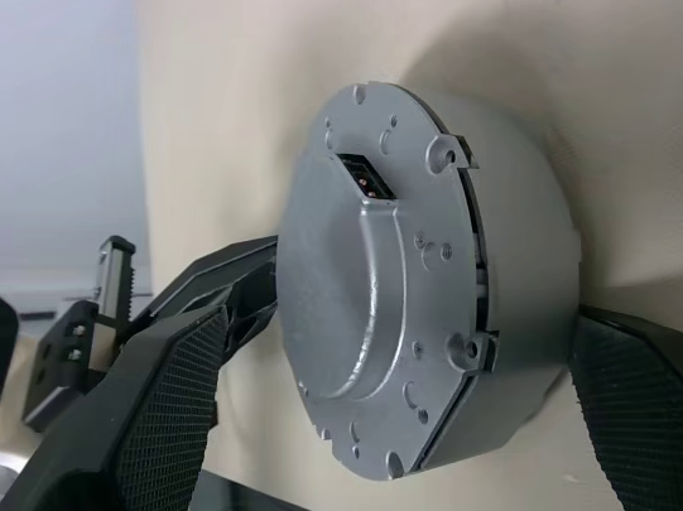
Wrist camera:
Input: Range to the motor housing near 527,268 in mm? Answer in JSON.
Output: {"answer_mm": 85}
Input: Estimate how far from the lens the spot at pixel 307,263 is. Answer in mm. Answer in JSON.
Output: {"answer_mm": 121}
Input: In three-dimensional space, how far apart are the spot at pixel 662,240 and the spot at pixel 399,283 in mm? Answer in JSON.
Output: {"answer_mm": 46}
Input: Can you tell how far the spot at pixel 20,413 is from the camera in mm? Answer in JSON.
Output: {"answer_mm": 151}
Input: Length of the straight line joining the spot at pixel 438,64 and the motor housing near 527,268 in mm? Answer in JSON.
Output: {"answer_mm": 69}
